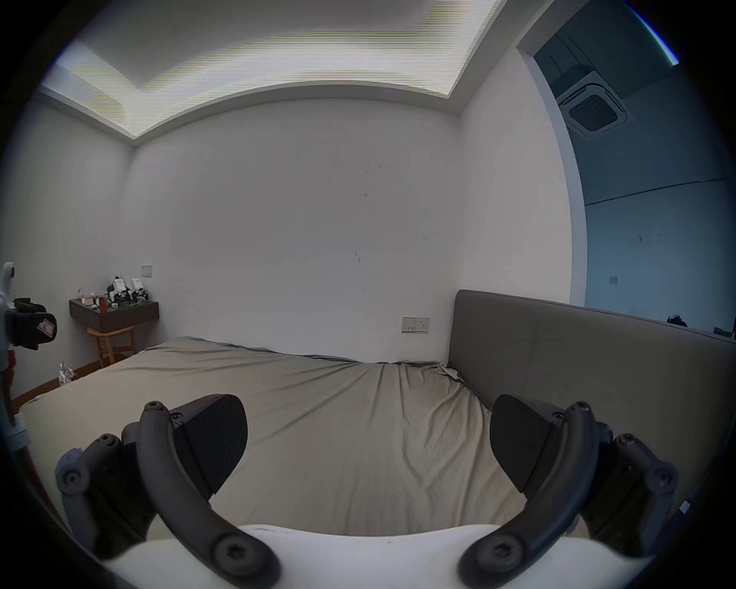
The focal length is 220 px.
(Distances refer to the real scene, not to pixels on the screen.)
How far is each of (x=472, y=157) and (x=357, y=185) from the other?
0.801 m

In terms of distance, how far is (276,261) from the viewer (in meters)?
1.271

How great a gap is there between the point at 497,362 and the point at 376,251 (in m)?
0.899

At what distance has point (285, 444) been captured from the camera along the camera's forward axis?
1.816 feet

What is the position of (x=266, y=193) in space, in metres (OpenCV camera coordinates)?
(-0.661, -0.662, 1.226)

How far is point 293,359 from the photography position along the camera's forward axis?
1254mm

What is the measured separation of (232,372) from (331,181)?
1.248m

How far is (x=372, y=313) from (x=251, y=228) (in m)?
0.957

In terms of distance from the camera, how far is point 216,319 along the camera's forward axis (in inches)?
50.45

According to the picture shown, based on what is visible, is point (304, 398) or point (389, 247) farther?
point (389, 247)

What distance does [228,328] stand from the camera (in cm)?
129.1

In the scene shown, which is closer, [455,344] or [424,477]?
[424,477]

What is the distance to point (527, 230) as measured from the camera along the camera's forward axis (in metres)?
0.737

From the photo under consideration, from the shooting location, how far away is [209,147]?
1.146m

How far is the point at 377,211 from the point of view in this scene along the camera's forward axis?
127.6 cm

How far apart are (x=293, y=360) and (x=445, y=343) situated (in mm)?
982

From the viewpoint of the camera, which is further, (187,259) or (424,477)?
(187,259)

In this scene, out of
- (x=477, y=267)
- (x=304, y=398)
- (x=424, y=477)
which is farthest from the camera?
(x=477, y=267)

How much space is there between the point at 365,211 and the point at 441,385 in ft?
3.586

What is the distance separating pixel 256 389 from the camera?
84.3cm

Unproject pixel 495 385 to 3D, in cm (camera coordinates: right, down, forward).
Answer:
(55.1, 38.8, 78.3)

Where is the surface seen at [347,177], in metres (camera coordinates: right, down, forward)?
(-0.130, -0.740, 1.246)

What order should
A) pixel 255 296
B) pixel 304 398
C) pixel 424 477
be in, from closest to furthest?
pixel 424 477 < pixel 304 398 < pixel 255 296
